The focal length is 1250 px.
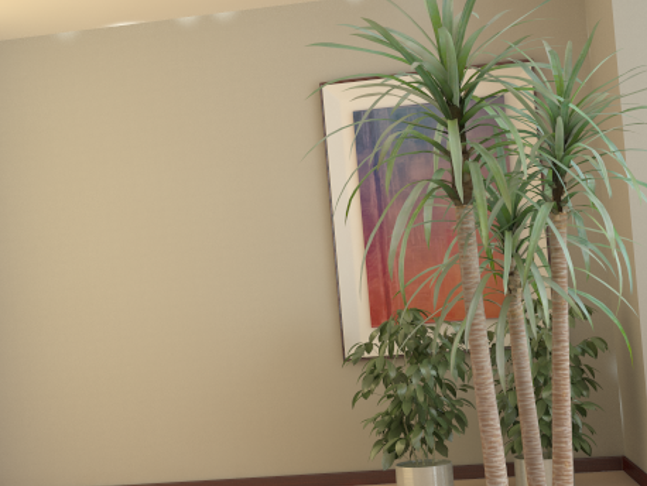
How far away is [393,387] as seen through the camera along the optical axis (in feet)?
22.3

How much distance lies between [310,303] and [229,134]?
1.18 meters

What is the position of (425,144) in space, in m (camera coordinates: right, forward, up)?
(0.62, 7.79, 0.60)

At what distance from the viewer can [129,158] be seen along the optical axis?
313 inches

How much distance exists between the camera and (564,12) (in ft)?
25.6

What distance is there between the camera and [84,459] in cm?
792

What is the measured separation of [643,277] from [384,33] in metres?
4.16

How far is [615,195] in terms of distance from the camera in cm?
726

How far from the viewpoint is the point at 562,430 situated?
10.1 ft

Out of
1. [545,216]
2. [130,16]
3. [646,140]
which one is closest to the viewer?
[545,216]

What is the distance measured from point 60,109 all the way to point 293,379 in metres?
2.30

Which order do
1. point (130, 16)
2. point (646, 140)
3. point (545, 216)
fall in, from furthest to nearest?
1. point (130, 16)
2. point (646, 140)
3. point (545, 216)

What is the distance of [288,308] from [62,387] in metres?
1.56

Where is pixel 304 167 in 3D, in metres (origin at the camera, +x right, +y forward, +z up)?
(-0.13, 7.88, 0.47)

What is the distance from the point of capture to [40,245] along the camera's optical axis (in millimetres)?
7985

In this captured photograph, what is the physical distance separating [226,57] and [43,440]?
2.74 meters

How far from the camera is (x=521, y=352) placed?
3220 mm

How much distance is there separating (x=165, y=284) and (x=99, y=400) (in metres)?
0.87

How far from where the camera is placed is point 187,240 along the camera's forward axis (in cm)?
792

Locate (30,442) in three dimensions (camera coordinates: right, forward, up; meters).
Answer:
(-1.91, 7.94, -1.30)

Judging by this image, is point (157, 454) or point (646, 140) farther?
point (157, 454)

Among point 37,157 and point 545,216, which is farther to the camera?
point 37,157
